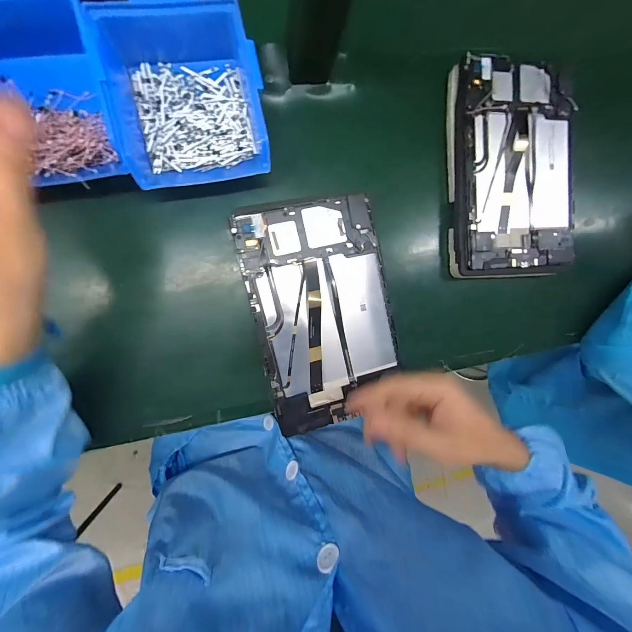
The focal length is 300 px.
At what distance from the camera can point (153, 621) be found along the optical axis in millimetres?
206

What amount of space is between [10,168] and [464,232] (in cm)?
39.0

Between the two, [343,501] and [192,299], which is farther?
[192,299]

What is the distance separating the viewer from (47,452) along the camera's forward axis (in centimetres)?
23.0

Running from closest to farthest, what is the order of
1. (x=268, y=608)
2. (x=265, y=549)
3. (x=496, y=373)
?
(x=268, y=608) → (x=265, y=549) → (x=496, y=373)

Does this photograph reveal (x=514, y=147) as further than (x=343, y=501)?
Yes

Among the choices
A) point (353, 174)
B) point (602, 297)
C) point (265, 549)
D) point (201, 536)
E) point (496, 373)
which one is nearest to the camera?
point (265, 549)

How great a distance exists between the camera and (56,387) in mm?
243

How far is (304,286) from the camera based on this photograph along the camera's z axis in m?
0.315

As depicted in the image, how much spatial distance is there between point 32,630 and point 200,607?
0.106 metres

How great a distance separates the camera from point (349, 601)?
214mm

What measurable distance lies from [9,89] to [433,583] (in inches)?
22.01

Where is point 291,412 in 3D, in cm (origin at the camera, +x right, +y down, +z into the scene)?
(-2.6, 10.3, 32.3)

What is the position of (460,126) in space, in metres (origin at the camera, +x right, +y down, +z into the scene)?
(0.168, -0.221, 0.337)

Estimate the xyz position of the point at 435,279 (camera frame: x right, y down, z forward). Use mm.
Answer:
(154, -48, 375)

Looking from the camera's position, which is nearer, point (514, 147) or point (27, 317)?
point (27, 317)

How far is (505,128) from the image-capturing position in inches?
13.47

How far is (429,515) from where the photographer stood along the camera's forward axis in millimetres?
297

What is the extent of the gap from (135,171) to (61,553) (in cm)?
31.8

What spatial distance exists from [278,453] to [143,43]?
17.78 inches

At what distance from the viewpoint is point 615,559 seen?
0.869ft

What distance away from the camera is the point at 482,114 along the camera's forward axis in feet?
1.104

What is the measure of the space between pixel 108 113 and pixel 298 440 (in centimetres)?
37.7
